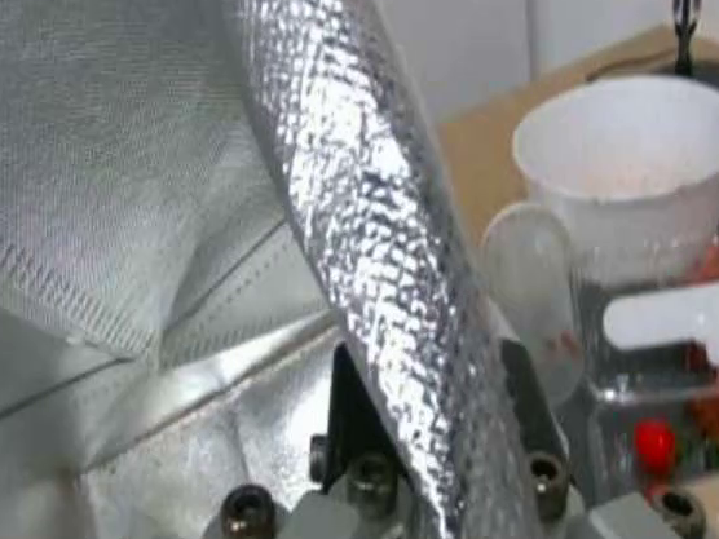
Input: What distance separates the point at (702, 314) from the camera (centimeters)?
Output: roughly 48.4 cm
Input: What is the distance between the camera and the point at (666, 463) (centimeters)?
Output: roughly 42.8 cm
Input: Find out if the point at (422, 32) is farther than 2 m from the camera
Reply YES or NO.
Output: NO
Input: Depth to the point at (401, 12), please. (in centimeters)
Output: roughly 129.2 cm
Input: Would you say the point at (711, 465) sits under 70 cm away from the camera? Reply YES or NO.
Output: YES
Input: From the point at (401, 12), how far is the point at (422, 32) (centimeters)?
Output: roughly 6.0 cm
